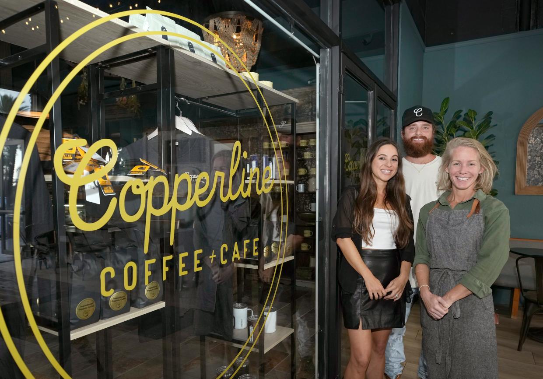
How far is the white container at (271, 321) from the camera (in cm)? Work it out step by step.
Edge pixels: (270, 306), (270, 333)
Real size ≈ 13.7 cm
Size in pixels = 333 − 306 = 27 px
Focal length ≈ 370 px
Distance from the camera = focal length × real size ÷ size in pixels = 370 × 13.7 ÷ 27 = 187.7 cm
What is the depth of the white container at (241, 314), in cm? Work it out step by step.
Edge pixels: (240, 302), (240, 329)
Real size ≈ 12.2 cm
Size in pixels = 329 − 302 = 27 px
Distance from the camera = focal length × real size ÷ size in pixels = 370 × 12.2 ÷ 27 = 167.2 cm
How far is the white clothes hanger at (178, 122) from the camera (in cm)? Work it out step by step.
Edge pixels: (147, 137), (182, 113)
Real size ≈ 14.7 cm
Size in pixels = √((182 − 147)² + (137 − 113)²) = 42 px
Distance from the camera = focal length × real size ÷ size in pixels = 370 × 14.7 ÷ 42 = 129.5 cm
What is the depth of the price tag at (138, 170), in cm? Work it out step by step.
Edge pixels: (127, 173), (149, 166)
Real size ≈ 6.9 cm
Size in pixels = √((149 − 127)² + (173 − 166)²) = 23 px
Distance from the camera = focal length × real size ÷ size in pixels = 370 × 6.9 ÷ 23 = 111.0 cm
